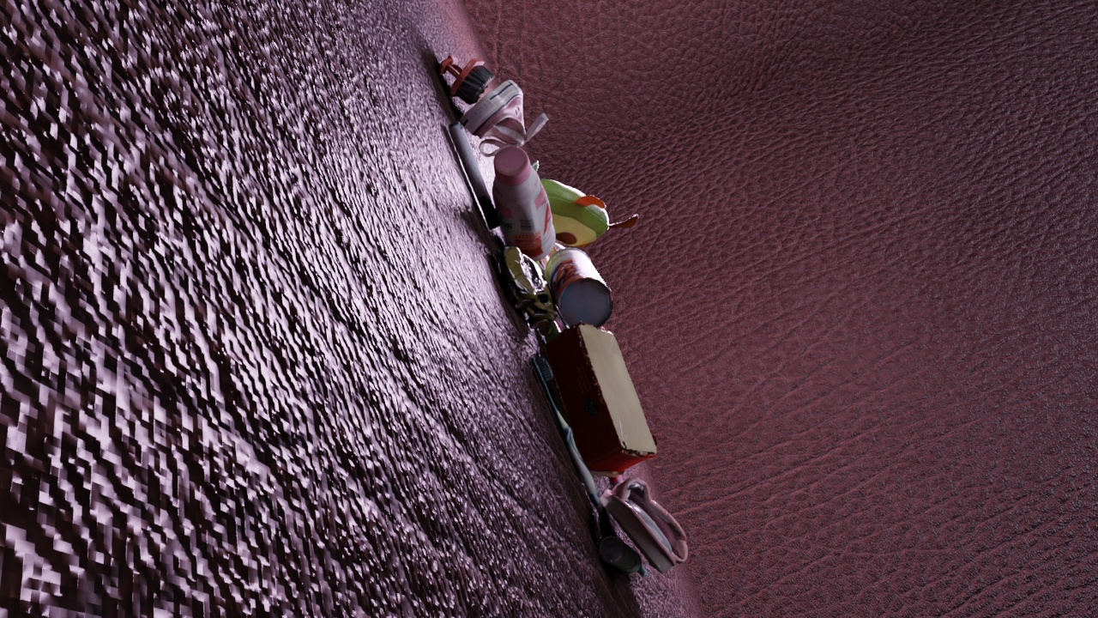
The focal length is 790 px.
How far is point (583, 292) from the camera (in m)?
1.016
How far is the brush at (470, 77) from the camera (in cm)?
110.7
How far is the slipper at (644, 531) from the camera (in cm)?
88.2
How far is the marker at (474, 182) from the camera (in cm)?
92.0
